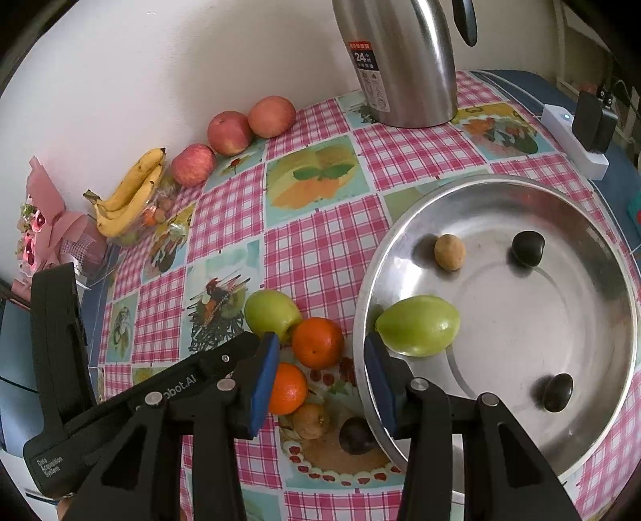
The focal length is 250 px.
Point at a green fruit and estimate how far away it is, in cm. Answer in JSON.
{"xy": [271, 313], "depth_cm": 17.3}
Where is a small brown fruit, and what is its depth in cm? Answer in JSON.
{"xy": [450, 251], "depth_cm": 15.6}
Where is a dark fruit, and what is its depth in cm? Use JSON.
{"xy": [355, 435], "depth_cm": 13.5}
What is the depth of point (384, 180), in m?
0.225
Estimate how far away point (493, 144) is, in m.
0.192
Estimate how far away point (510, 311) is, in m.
0.140
